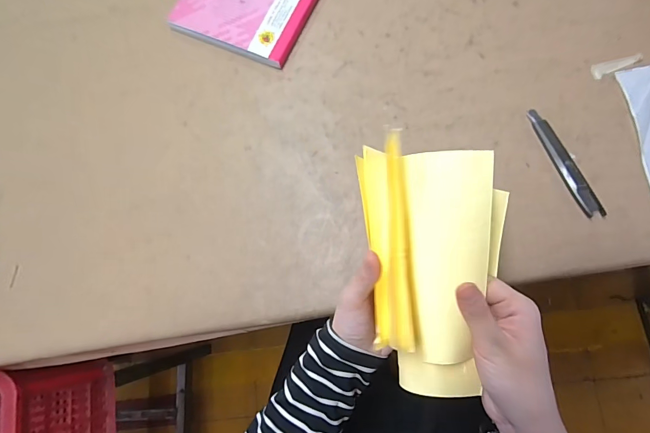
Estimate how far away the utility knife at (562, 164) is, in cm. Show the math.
Opposite edges: (529, 110), (597, 216)
Actual size across the line of sight ~ 14.1 cm
Apparent size = sqrt((597 - 529)**2 + (216 - 110)**2) = 126 px
Focal length ~ 370 px
Distance from the camera = focal length * actual size / apparent size = 370 * 14.1 / 126 = 41.4 cm
